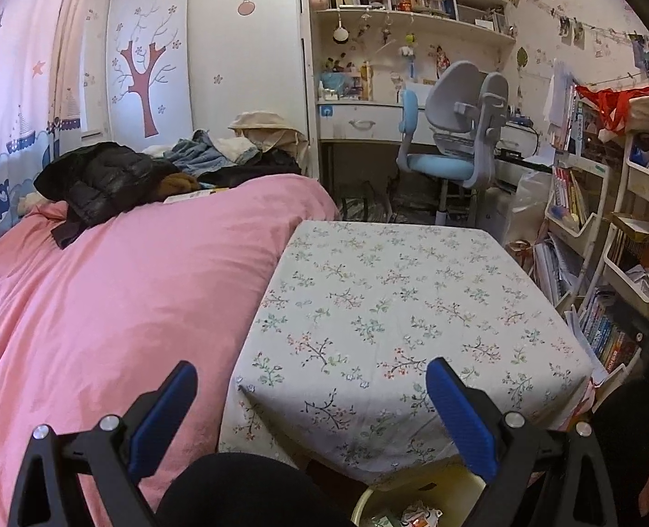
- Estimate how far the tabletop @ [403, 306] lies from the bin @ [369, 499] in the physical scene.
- That's roughly 29.6 centimeters.
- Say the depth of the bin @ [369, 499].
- Estimated at 29.3 centimeters.
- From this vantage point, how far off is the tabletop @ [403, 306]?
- Its depth is about 40.6 centimeters.
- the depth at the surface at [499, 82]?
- 77.6 centimeters, roughly.
